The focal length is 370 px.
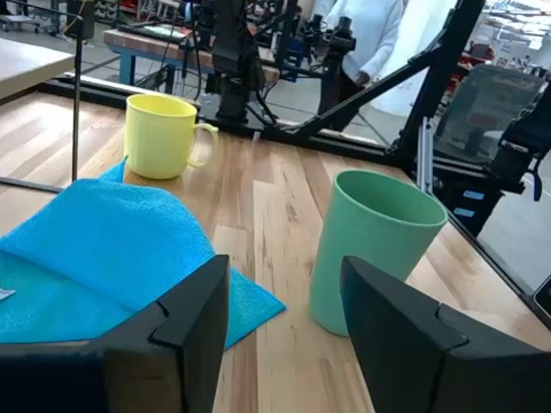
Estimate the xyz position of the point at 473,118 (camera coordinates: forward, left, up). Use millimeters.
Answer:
(2809, -1461, 649)

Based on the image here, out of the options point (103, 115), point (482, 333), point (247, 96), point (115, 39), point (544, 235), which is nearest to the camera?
point (482, 333)

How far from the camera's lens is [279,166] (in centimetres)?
62.3

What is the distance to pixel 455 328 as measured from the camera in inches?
2.60

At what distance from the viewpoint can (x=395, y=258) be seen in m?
0.259

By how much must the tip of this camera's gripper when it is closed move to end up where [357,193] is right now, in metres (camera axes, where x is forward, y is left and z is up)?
(0.207, -0.064, 0.031)

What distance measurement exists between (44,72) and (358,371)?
0.341 metres

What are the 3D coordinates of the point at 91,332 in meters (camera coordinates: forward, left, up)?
(0.245, 0.125, -0.086)

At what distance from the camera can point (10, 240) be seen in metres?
0.277

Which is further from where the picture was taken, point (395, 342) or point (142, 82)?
point (142, 82)

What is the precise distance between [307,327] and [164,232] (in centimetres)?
14.1

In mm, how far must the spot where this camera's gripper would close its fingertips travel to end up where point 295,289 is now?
251

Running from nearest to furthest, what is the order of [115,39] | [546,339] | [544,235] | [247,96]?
[546,339]
[247,96]
[115,39]
[544,235]

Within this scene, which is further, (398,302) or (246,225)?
(246,225)

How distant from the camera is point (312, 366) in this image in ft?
0.903

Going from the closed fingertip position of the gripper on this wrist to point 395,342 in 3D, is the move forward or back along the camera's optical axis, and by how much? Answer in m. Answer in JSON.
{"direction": "back", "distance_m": 0.035}

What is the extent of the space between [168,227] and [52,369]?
26.2 cm

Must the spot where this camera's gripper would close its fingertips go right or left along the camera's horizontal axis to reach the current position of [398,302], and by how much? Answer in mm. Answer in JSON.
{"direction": "right", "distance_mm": 20}

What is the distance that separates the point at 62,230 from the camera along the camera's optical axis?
285mm

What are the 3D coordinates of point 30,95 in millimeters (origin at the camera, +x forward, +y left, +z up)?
(634, 434, 196)

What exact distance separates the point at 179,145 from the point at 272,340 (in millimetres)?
274

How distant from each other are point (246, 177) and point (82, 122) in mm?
285

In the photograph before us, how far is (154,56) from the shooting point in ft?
5.334

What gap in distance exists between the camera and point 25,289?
262 millimetres

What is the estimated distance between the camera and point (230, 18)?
24.79 inches

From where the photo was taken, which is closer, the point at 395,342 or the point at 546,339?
the point at 395,342

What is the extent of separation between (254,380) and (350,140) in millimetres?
641
